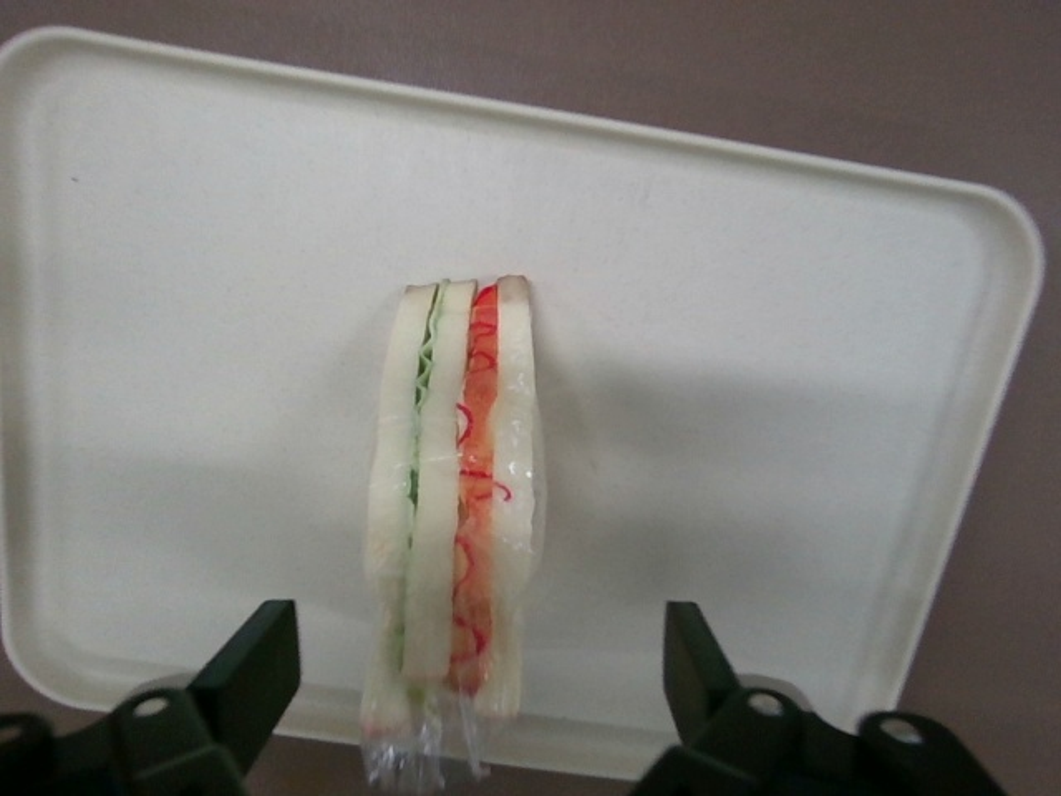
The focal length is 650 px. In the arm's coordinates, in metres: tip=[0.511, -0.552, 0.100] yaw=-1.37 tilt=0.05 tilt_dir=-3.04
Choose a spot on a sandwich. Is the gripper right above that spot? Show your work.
Sandwich: at (453, 516)
Where the gripper would land: (490, 586)
Error right in the image: about -0.011 m
Error up in the image: about 0.017 m
Image right, in the arm's axes = (cos(yaw), sin(yaw)) = (cos(-1.37), sin(-1.37)) = (0.199, -0.980)
Image up, in the arm's axes = (-sin(yaw), cos(yaw)) = (0.980, 0.199)
Move = error right * image right + error up * image up = -0.011 * (0.199, -0.980) + 0.017 * (0.980, 0.199) = (0.014, 0.014) m
Target = tip + move = (0.511, -0.552) + (0.014, 0.014) = (0.525, -0.538) m
Distance to move = sqrt(0.014^2 + 0.014^2) = 0.01980 m
Lined up (within 0.02 m)? 0.01980 < 0.02, so yes
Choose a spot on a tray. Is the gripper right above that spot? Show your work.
Tray: at (778, 367)
Where the gripper would land: (490, 586)
Error right in the image: about 0.106 m
Error up in the image: about 0.046 m
Image right, in the arm's axes = (cos(yaw), sin(yaw)) = (cos(-1.37), sin(-1.37)) = (0.199, -0.980)
Image up, in the arm's axes = (-sin(yaw), cos(yaw)) = (0.980, 0.199)
Move = error right * image right + error up * image up = 0.106 * (0.199, -0.980) + 0.046 * (0.980, 0.199) = (0.066, -0.095) m
Target = tip + move = (0.511, -0.552) + (0.066, -0.095) = (0.577, -0.647) m
Distance to move = sqrt(0.066^2 + (-0.095)^2) = 0.116 m
Lined up (within 0.02 m)? 0.116 >= 0.02, so no
